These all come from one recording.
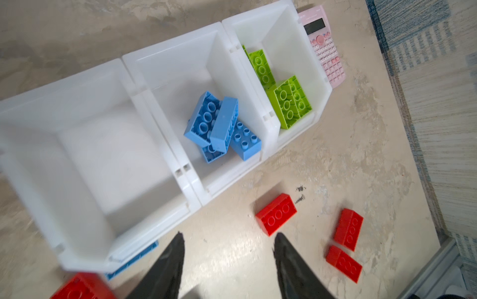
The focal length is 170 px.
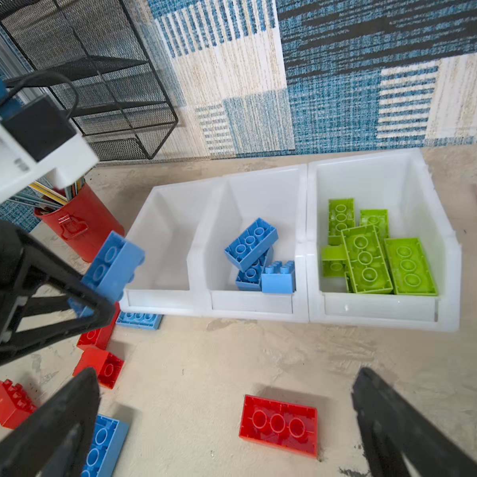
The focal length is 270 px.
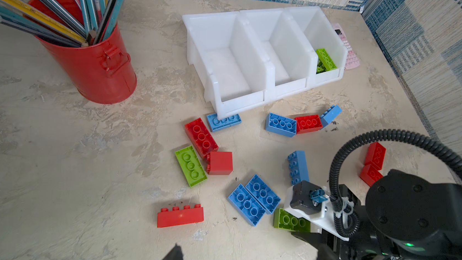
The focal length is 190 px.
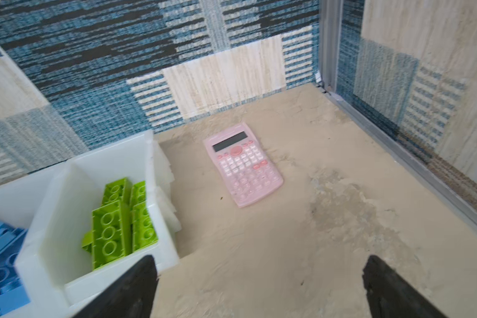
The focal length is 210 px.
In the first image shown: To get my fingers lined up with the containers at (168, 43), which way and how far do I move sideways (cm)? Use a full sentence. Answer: The side offset from the fingertips to the containers at (168, 43) works out to 6.3 centimetres left.
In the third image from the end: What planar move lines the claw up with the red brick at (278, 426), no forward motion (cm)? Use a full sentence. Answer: The sideways and vertical offset from the gripper's axis to the red brick at (278, 426) is 4.6 centimetres right and 15.2 centimetres down.
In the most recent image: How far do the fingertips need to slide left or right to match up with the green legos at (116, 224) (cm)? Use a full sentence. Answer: Laterally, the green legos at (116, 224) lies away from the gripper tips by 16.3 centimetres left.
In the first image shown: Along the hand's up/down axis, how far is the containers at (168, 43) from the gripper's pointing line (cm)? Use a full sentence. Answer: In the end effector frame, the vertical misalignment between the approach axis and the containers at (168, 43) is 9.7 centimetres up.
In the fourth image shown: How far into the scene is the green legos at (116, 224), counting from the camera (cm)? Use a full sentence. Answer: As far as I can tell, the green legos at (116, 224) is 24.2 centimetres from the camera.
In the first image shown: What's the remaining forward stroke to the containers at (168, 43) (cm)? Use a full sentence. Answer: The forward offset of the containers at (168, 43) from the gripper's fingertips along the tool axis is 14.8 centimetres.
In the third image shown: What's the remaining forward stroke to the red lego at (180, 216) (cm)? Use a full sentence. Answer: Counting only the direction the gripper points, the red lego at (180, 216) is ahead of the jaw tips by 13.9 centimetres.
